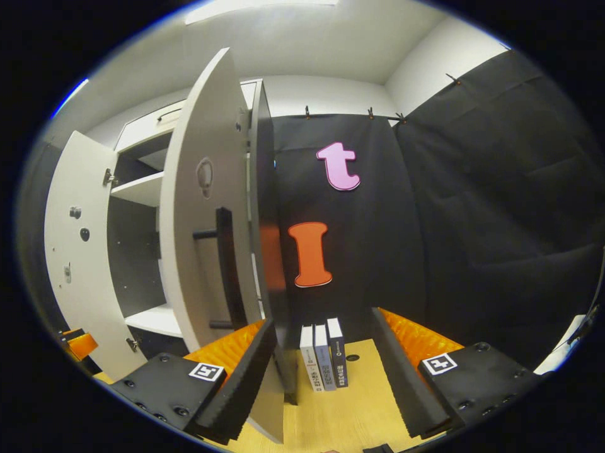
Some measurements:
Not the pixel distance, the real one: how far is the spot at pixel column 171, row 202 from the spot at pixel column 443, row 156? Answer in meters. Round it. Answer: about 1.01 meters
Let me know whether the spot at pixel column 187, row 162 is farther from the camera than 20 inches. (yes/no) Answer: no
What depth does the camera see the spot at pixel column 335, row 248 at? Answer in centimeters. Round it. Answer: about 82 centimeters
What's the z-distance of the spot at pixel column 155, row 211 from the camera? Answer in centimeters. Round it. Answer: about 71 centimeters
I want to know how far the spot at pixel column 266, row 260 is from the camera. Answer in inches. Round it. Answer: about 17 inches
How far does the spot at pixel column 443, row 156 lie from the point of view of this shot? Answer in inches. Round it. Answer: about 28 inches
